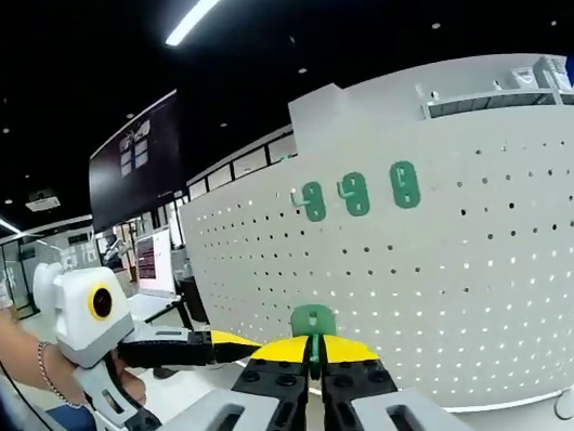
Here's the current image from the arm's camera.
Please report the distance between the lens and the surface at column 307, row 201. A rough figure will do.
26 cm.
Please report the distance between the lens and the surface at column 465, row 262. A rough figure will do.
16 cm.
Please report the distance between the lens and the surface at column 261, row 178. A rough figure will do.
30 cm.
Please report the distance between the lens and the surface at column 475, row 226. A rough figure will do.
15 cm.
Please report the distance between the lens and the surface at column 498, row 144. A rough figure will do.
13 cm.
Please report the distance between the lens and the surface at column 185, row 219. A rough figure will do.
46 cm.
